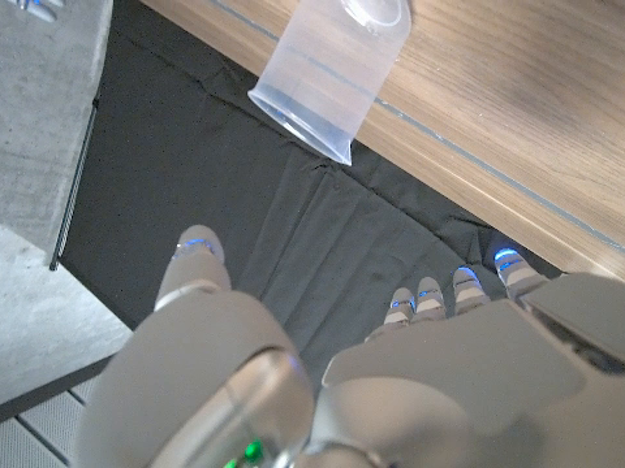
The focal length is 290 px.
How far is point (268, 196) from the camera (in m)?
0.672
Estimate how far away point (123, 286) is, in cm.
80.5
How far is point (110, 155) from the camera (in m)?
0.729
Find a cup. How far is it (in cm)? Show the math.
Pixel: (328, 72)
Opposite edges: (279, 39), (381, 85)
Size in pixels = √((381 - 279)² + (85 - 39)²) = 112 px
Actual size ≈ 6.4 cm
Depth = focal length × actual size / size in pixels = 290 × 6.4 / 112 = 16.6 cm
